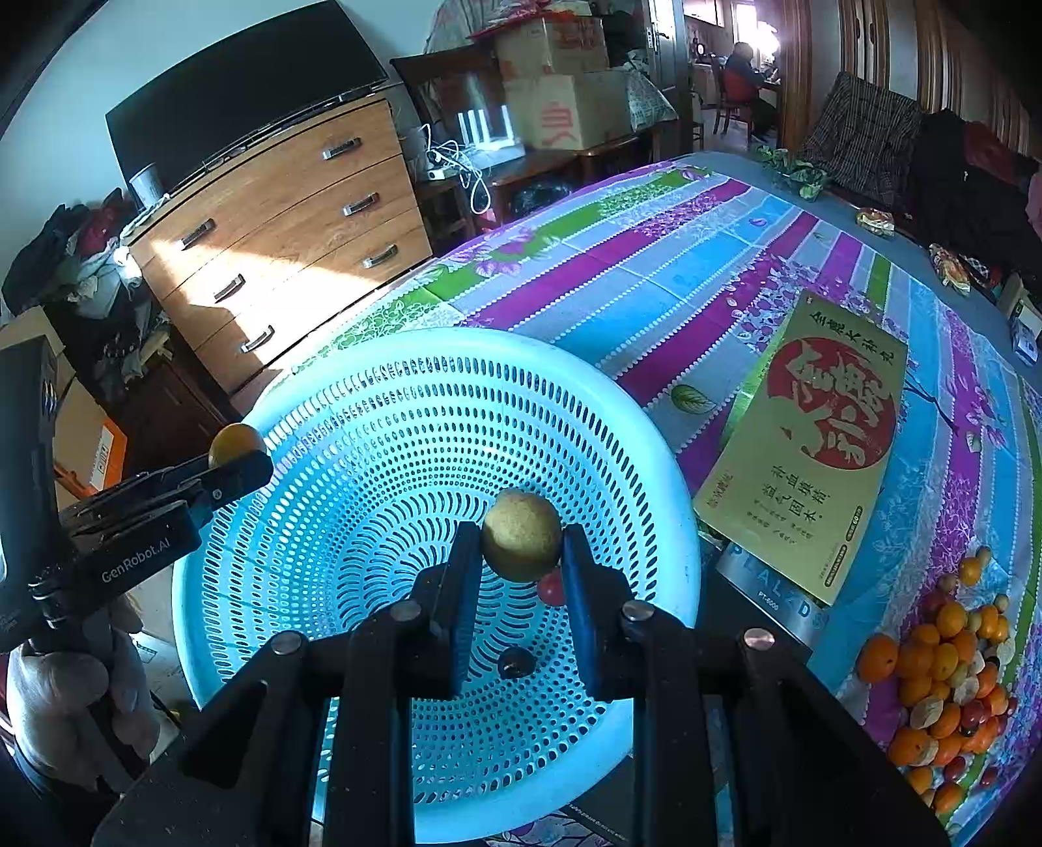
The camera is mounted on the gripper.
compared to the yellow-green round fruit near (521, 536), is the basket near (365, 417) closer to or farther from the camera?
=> farther
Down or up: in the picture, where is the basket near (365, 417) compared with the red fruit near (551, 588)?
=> up
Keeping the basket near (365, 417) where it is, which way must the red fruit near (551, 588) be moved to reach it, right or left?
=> left
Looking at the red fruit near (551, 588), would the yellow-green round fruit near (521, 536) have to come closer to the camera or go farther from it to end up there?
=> farther
